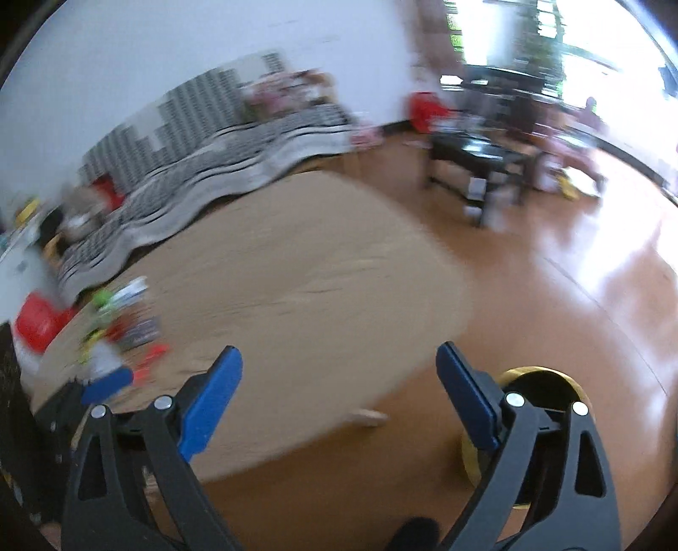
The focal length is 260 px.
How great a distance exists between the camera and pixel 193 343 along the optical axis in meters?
0.301

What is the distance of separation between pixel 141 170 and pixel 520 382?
5.956ft

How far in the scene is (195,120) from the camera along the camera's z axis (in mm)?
1094

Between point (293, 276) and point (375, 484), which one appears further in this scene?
point (375, 484)

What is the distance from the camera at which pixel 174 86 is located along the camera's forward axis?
95.8 centimetres

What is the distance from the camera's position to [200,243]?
47.4 centimetres

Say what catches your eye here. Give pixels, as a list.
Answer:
- floor (593,297)

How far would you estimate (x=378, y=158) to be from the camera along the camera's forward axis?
1558 mm

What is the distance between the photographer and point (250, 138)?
35.78 inches

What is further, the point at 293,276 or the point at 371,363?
the point at 293,276

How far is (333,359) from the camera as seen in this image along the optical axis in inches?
9.80

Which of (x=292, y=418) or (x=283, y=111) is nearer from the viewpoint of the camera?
(x=292, y=418)

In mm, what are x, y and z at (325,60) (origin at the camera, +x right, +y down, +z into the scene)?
(-101, -1455, 1293)

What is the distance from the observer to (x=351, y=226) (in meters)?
0.387

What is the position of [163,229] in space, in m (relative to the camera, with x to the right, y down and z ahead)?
(-0.730, -0.202, 0.884)

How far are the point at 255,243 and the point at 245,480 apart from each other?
623 millimetres

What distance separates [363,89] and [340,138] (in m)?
0.962

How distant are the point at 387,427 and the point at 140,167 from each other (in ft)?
5.545
